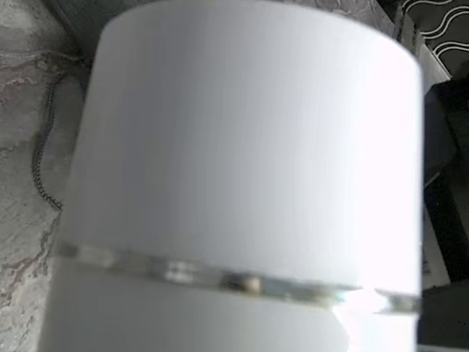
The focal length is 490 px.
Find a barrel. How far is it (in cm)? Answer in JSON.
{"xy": [243, 222], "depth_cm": 6.7}
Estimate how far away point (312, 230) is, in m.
0.068
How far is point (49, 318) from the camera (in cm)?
7.7
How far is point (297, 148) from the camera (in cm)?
7.0
